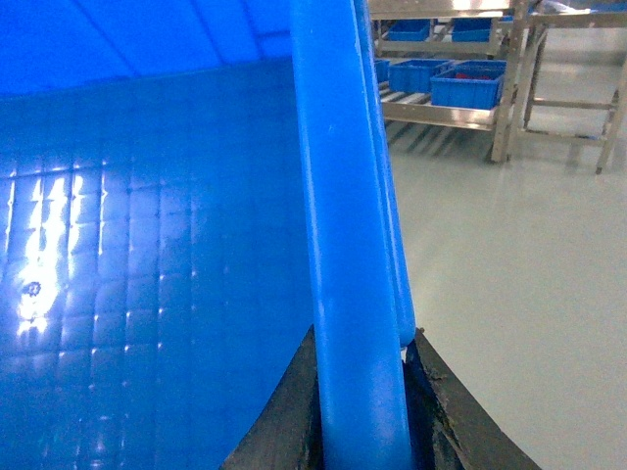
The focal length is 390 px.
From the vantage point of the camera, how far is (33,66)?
10.33 inches

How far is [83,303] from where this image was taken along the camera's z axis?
24.7 cm

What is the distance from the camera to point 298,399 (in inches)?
2.70

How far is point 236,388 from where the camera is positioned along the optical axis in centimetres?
22.1

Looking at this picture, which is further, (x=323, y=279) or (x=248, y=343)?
(x=248, y=343)

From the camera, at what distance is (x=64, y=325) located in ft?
0.803

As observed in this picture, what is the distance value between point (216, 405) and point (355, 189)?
184mm

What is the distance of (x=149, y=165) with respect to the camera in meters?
0.266

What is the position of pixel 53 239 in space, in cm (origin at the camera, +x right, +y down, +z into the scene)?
(-17.7, -0.3, 25.9)

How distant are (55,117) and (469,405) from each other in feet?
1.086

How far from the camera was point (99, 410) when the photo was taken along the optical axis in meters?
0.228

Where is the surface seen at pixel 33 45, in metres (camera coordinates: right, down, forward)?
(-0.178, -0.123, 0.243)

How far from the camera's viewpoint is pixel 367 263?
76 mm

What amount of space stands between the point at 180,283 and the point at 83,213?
87 mm

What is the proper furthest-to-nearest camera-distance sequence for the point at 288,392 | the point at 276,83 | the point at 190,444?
the point at 276,83
the point at 190,444
the point at 288,392

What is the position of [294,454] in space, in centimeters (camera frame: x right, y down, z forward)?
(-0.4, 3.2, 6.0)

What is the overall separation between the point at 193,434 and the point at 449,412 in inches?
7.41

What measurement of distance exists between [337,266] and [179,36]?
0.766ft

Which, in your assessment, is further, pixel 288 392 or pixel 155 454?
pixel 155 454

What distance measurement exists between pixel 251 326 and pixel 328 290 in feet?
0.539

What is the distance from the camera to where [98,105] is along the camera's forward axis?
0.926ft

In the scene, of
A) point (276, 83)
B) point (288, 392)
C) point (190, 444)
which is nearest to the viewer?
point (288, 392)

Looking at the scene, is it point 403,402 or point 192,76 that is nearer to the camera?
point 403,402
